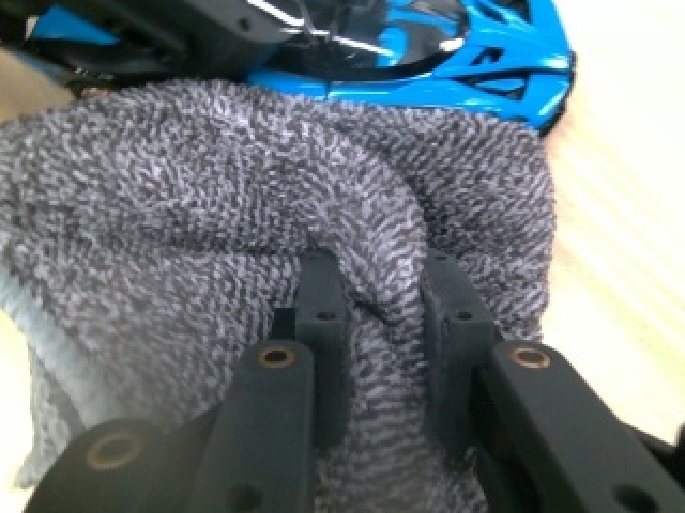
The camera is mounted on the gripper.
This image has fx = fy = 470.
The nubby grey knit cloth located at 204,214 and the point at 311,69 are fifty-one millimetres apart.
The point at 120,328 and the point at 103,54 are seventy-three millimetres apart.
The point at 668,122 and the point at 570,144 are thirty millimetres apart.
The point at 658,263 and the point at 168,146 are one hundred twenty-three millimetres apart.
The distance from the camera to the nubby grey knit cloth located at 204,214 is eighty-five millimetres.
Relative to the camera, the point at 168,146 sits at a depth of eighty-six millimetres.
